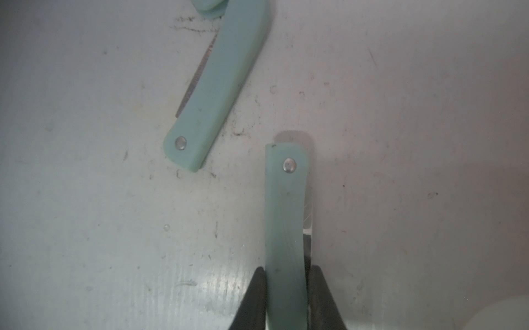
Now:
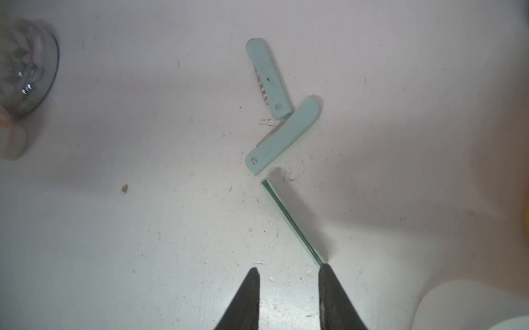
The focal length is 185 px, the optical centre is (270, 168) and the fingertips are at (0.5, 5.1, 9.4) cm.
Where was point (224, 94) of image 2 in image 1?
out of view
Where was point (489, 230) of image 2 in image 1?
out of view
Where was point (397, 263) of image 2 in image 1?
[420, 269]
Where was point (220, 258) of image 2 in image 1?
[116, 279]
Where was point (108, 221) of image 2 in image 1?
out of view
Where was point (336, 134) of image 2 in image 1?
[319, 46]
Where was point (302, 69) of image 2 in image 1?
out of view
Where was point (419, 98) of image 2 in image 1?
out of view
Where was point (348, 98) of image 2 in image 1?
out of view
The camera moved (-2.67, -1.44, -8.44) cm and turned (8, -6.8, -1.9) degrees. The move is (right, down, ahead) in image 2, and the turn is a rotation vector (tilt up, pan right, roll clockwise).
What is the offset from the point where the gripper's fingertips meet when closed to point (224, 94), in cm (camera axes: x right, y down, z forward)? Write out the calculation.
Match in image 1: out of view, so can't triangulate
Depth ≈ 21.9 cm
Right of the camera ≈ -5.4 cm
Down from the camera ≈ -8.3 cm
From the fingertips = (right, down, depth) − fingertips = (-5.4, -8.3, 21.9) − (0.5, 5.1, 9.4) = (-5.9, -13.4, 12.5) cm
Is that point where the fingertips would close? no
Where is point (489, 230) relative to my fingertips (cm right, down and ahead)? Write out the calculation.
Match in image 1: out of view, so can't triangulate
Depth ≈ 15.2 cm
Right of the camera ≈ 18.0 cm
Down from the camera ≈ 4.7 cm
From the fingertips = (right, down, depth) − fingertips = (18.0, 4.7, 15.2) − (0.5, 5.1, 9.4) = (17.5, -0.4, 5.8) cm
Is that point where the fingertips would close? no
